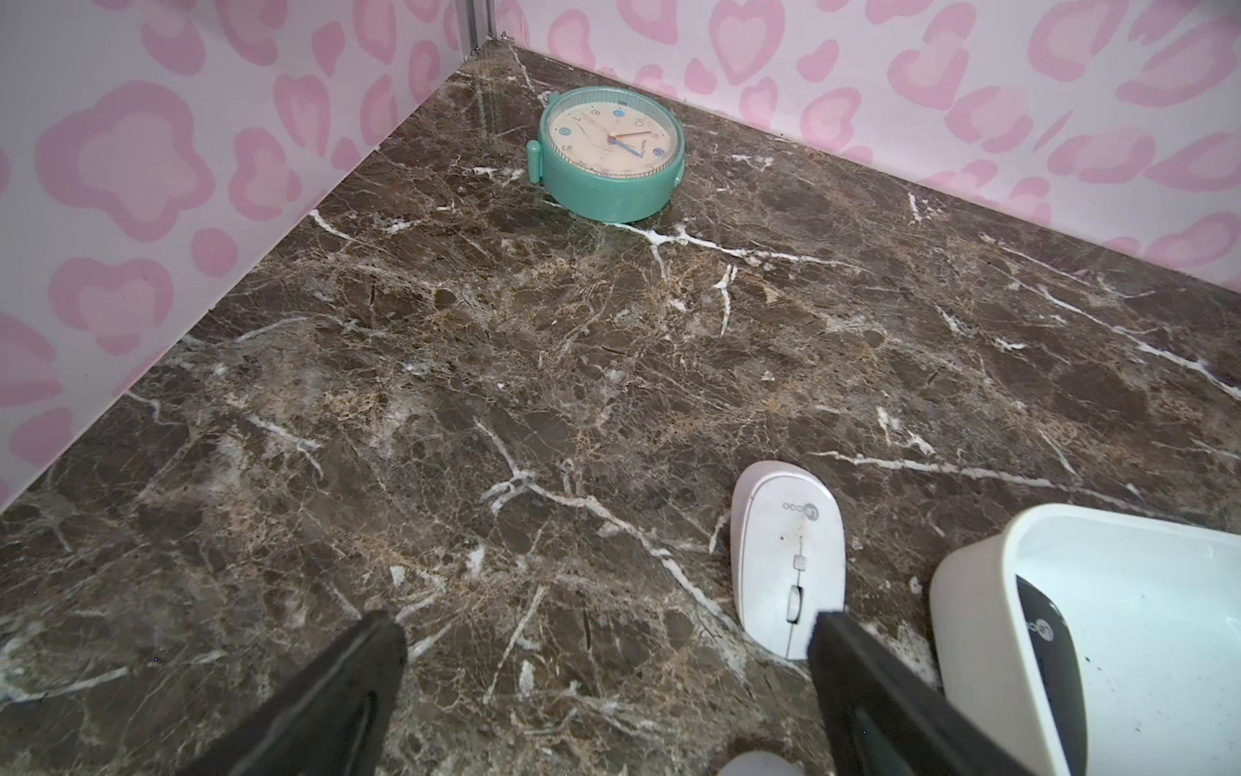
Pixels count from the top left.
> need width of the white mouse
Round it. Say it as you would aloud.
Six centimetres
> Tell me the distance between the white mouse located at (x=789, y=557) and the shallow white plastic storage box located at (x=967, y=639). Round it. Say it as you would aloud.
Nine centimetres
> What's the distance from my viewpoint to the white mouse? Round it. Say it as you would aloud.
Twenty-three centimetres
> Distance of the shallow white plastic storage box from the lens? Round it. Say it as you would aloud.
Twenty-one centimetres
